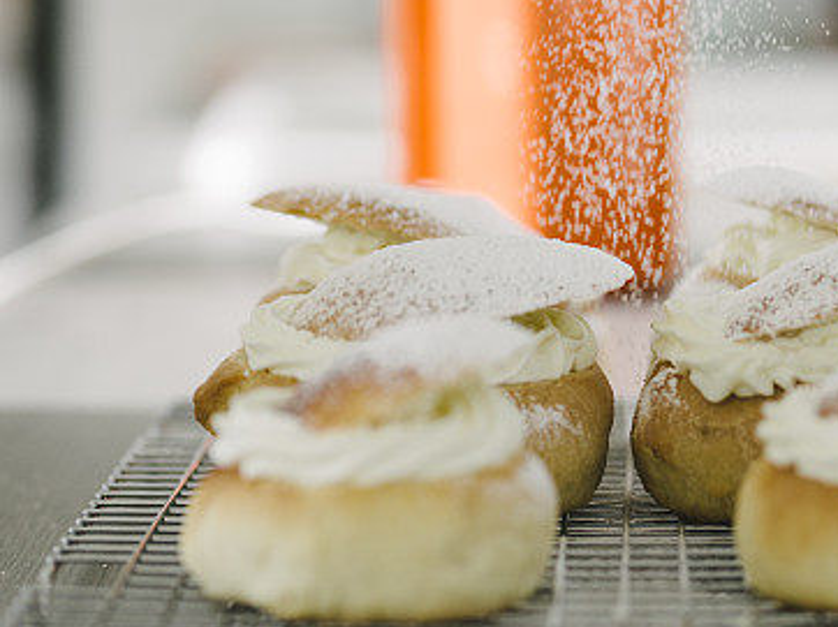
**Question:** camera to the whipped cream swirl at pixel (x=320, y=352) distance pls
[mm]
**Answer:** 764 mm

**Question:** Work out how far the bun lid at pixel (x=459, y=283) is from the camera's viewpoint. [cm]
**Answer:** 75.1 cm

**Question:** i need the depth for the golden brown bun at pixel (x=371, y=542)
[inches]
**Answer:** 26.8 in

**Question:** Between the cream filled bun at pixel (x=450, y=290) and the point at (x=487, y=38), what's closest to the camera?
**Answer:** The cream filled bun at pixel (x=450, y=290)

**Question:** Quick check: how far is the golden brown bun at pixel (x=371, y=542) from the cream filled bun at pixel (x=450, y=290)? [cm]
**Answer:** 8.4 cm

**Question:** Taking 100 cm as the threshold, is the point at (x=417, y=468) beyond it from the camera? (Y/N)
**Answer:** N

